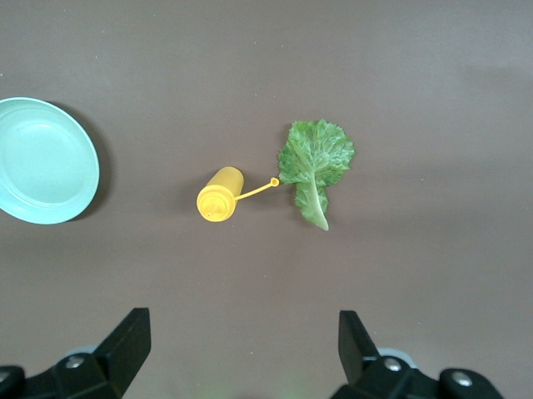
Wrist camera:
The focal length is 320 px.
Q: If I put my fingers on the left side of the yellow bottle @ (217,199), from the camera's view, are they between the yellow bottle @ (217,199) and the lettuce @ (317,153)?
A: no
B: yes
A: A: no
Q: From the viewpoint of someone facing the lens, which side is the yellow bottle @ (217,199) on when compared to the lettuce @ (317,153), left or right?
A: left
B: right
A: B: right
